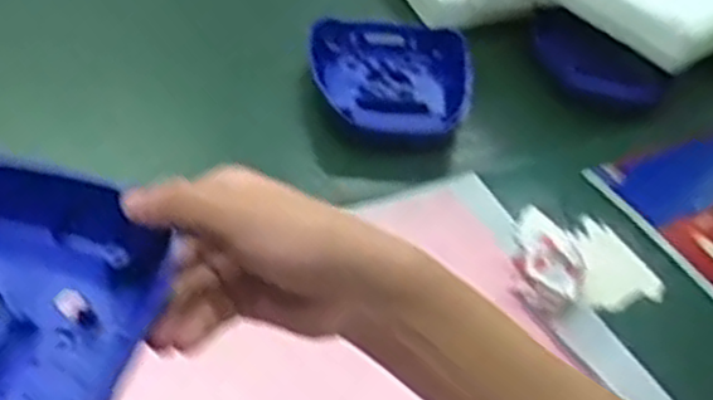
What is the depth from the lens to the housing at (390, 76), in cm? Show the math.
Edge pixels: (312, 80), (472, 80)
True size parallel to the image plane ≈ 17.0 cm
Apparent size = 472 - 312 = 160 px
Focal length ≈ 900 px
Distance = focal length × true size / apparent size = 900 × 17.0 / 160 = 95.6 cm
